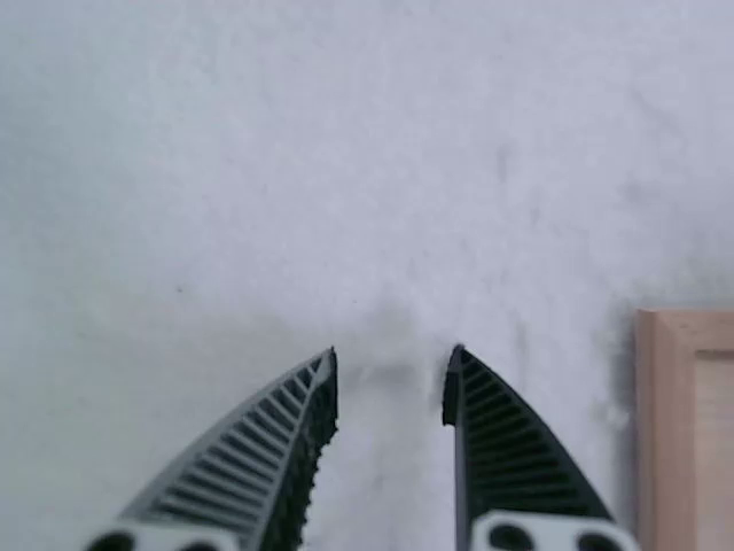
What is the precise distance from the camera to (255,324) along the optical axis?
0.137m

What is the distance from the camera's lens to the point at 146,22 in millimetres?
137

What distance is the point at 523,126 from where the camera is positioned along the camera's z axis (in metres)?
0.133

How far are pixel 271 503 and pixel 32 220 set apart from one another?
108mm

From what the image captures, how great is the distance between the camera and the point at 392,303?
0.443ft

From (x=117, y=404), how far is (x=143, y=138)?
0.071m

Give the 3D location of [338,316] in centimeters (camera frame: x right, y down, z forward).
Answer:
(-0.7, 1.1, 13.6)

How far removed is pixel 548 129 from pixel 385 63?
1.77 inches

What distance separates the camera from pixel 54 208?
140mm

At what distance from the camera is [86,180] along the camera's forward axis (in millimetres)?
139

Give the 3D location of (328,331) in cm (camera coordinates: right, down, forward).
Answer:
(-1.0, 1.4, 13.6)

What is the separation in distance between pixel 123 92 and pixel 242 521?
0.375ft

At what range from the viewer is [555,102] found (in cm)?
13.2

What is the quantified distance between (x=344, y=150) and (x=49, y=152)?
7.9 centimetres

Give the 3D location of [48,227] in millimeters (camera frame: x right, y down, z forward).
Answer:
(-85, -13, 140)

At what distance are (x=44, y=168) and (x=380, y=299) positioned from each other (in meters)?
0.097

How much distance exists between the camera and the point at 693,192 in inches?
5.14

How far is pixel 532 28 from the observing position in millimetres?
132
